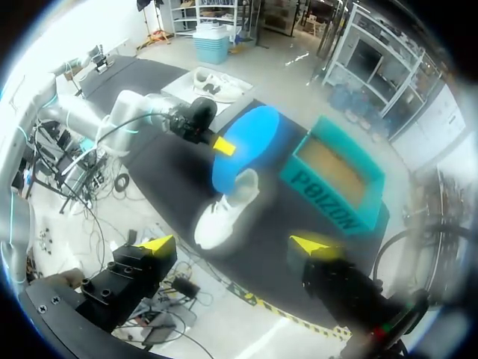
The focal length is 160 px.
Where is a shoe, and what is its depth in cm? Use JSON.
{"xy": [214, 227], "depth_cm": 45.4}
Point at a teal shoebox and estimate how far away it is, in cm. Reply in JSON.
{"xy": [359, 198], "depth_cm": 55.9}
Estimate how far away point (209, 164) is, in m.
0.602
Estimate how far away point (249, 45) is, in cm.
253.5
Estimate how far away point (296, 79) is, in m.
2.096
